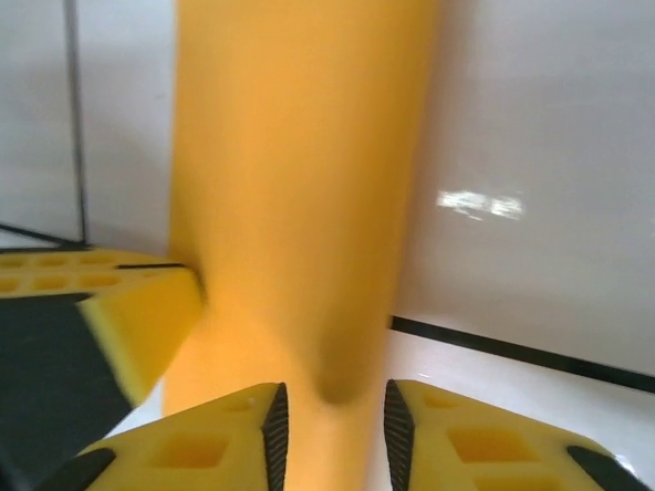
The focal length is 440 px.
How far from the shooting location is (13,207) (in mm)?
193

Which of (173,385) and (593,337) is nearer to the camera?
(593,337)

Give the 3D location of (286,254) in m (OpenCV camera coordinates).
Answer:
(-0.012, 0.003, 0.128)

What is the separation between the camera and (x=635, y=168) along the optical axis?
0.281 ft

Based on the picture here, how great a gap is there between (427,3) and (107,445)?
0.106 m

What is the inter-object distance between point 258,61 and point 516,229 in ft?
0.267

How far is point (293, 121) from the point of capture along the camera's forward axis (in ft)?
0.390

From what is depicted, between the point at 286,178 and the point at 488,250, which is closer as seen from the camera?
the point at 488,250

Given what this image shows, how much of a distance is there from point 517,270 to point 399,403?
1.69 inches

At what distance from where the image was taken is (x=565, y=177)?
0.092 m

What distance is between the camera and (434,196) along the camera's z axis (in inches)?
4.14

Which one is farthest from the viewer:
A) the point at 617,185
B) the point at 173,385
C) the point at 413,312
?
the point at 173,385

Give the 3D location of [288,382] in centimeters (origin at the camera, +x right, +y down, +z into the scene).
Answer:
(-1.2, 4.2, 13.5)

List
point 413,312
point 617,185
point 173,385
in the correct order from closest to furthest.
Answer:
point 617,185 → point 413,312 → point 173,385

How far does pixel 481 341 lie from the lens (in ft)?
0.348

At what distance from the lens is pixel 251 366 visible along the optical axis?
142 millimetres

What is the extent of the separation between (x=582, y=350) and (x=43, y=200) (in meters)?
0.199

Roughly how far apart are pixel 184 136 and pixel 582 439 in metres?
0.129

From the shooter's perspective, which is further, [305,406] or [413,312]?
[305,406]

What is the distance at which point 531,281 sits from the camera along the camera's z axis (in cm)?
9.8

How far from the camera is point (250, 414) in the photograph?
7.5cm

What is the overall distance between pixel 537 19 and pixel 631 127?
29mm

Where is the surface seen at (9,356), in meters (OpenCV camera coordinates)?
(-0.074, 0.026, 0.101)
